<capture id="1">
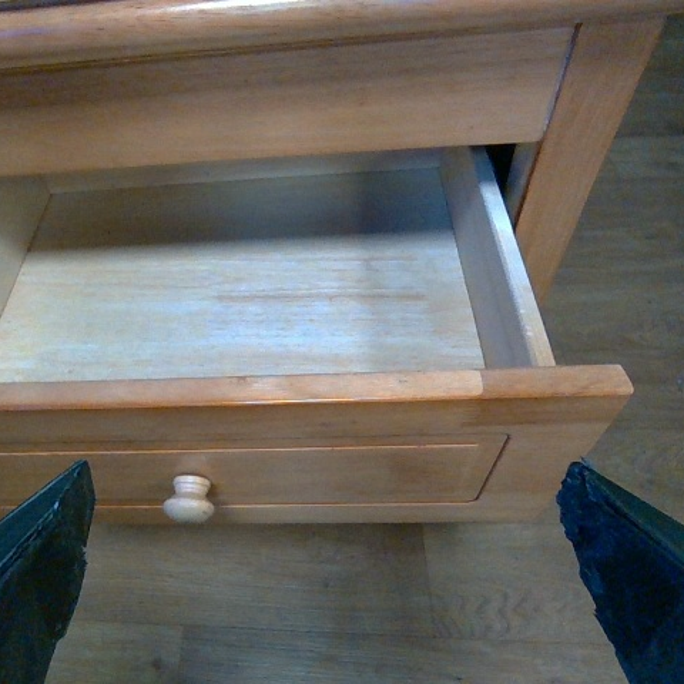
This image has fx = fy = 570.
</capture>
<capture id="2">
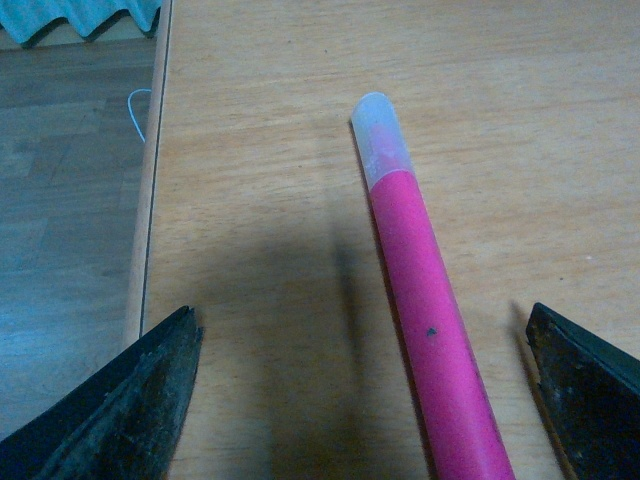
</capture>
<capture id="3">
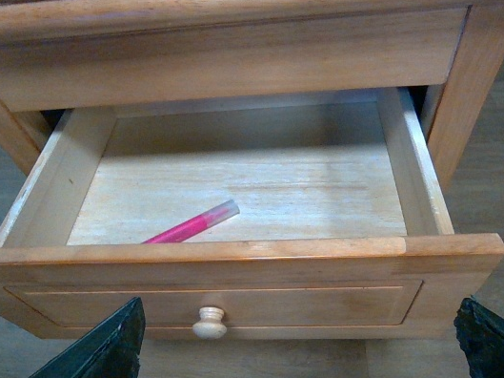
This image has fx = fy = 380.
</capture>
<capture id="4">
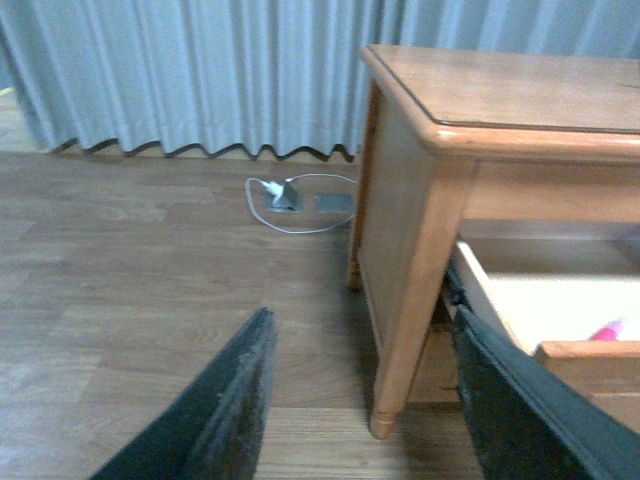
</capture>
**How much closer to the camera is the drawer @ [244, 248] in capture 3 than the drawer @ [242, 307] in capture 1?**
6.5 in.

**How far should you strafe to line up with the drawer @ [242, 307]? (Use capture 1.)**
1.1 in left.

